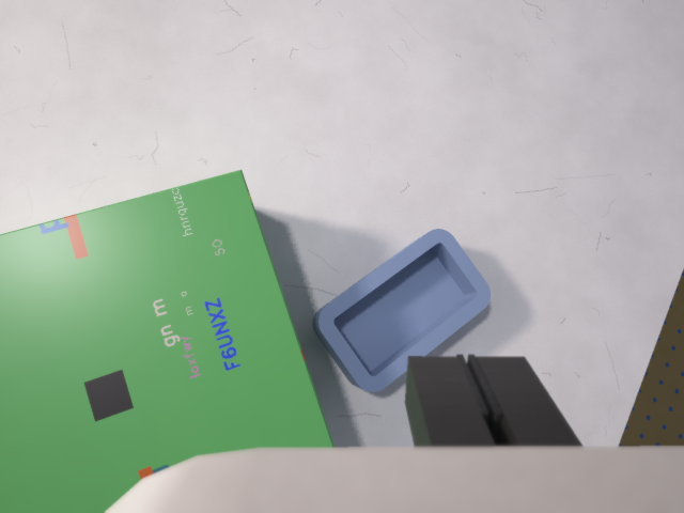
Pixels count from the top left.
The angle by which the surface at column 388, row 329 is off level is 0°.
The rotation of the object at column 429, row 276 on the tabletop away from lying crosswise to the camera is 36°.
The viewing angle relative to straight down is 14°.
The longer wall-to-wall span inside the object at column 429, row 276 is 73 mm.
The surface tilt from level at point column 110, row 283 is 0°.
